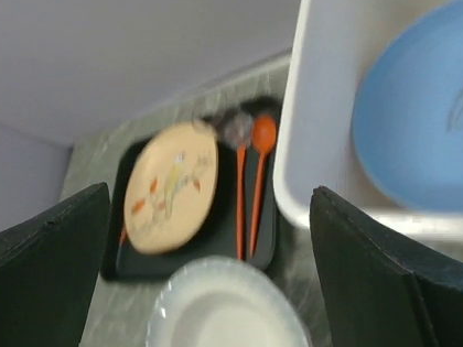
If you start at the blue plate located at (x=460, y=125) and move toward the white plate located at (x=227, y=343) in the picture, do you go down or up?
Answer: down
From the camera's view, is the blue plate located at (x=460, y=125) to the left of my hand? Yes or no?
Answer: no
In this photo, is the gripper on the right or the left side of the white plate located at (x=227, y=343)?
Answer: left
